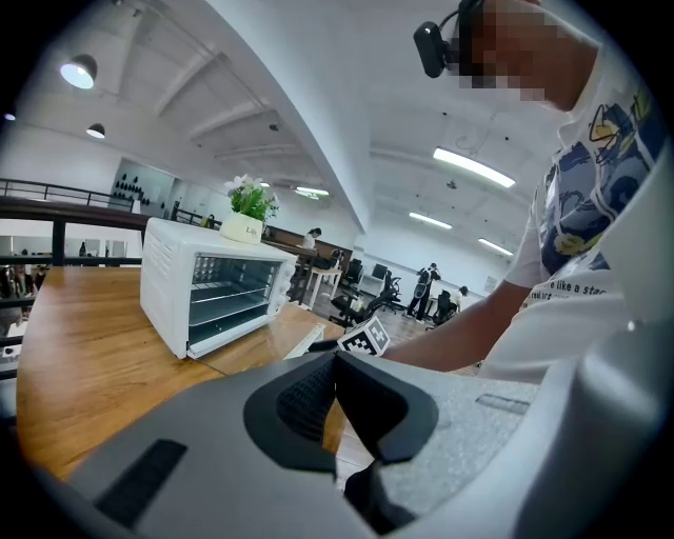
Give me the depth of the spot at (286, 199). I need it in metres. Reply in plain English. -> It's roughly 5.41 m from the lens.
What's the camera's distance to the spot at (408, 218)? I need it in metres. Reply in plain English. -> Around 5.06 m.
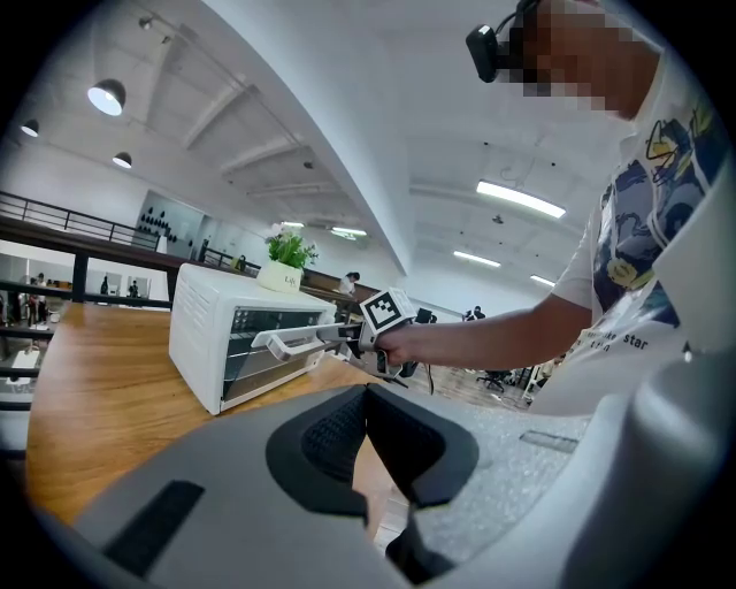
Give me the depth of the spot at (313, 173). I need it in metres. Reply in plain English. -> It's roughly 3.24 m from the lens.
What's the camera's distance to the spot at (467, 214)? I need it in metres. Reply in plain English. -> Around 3.30 m.
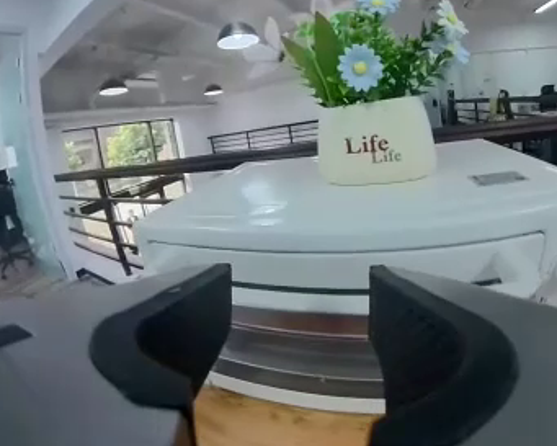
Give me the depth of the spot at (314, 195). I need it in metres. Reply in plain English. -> It's roughly 0.23 m from the lens.
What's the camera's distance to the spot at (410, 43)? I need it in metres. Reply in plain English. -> Around 0.17 m.
